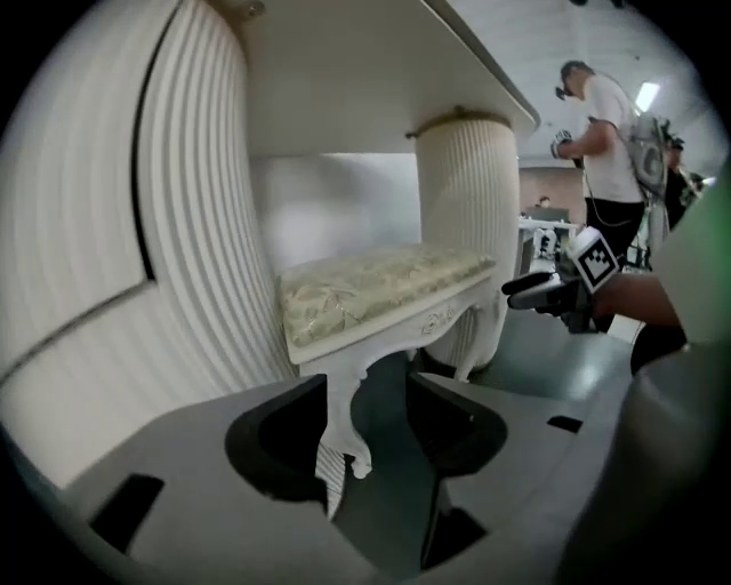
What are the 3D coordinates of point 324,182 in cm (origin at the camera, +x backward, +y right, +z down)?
(-51.7, -14.0, -37.6)

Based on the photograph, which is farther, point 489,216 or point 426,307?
point 489,216

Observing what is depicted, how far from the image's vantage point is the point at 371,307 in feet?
0.503

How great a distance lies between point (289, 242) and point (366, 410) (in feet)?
1.898

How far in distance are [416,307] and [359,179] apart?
0.586 metres

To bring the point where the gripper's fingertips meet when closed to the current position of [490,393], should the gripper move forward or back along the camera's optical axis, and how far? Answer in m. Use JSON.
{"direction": "back", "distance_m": 0.054}

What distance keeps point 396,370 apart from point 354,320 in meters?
0.483

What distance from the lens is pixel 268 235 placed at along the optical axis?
0.492 metres

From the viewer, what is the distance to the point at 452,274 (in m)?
0.204

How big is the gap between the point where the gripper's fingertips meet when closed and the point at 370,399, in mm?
446

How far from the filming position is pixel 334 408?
176 mm

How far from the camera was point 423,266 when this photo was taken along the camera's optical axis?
207mm

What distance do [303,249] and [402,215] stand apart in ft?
1.465

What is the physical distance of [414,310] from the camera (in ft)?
0.590

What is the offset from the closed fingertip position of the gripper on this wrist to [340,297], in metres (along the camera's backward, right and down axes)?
(-0.040, -0.030, -0.049)

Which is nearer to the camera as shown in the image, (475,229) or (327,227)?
(475,229)

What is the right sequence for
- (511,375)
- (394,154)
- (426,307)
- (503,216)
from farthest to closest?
1. (394,154)
2. (511,375)
3. (503,216)
4. (426,307)

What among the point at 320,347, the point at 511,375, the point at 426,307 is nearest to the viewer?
the point at 320,347

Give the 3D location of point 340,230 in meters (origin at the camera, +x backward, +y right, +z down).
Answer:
(-0.615, -0.095, -0.234)

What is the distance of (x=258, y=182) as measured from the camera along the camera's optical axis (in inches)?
16.14

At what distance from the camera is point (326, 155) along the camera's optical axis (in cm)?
48.2

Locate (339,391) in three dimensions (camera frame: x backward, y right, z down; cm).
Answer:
(-17.1, -2.9, 10.7)

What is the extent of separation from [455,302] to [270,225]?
0.546 metres

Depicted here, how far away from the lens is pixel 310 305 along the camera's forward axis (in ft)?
0.467

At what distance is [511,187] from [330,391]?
536 millimetres

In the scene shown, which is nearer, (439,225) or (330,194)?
(439,225)

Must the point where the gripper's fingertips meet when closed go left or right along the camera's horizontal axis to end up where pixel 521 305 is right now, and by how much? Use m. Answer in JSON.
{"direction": "right", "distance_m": 0.244}
